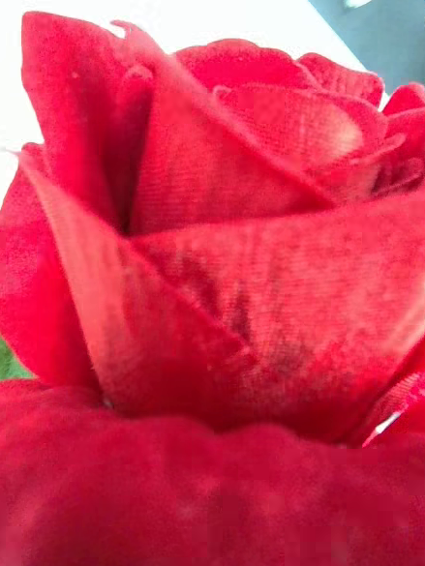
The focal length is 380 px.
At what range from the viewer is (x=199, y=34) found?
287mm

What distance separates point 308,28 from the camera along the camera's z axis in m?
0.345

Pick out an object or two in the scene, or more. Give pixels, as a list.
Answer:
- red flower (216,287)

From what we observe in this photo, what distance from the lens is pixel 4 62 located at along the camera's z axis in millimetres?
224

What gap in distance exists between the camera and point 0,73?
22.4cm

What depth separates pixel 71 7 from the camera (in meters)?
0.238

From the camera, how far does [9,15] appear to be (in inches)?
8.69
